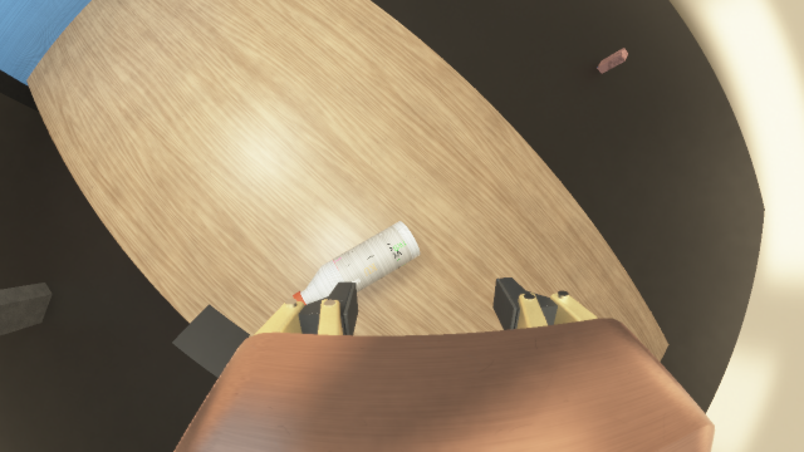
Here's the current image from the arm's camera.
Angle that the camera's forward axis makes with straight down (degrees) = 13
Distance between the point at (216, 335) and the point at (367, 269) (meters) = 0.27
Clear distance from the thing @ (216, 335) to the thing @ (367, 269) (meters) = 0.11
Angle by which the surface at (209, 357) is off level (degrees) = 66
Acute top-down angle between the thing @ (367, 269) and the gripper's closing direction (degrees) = 28
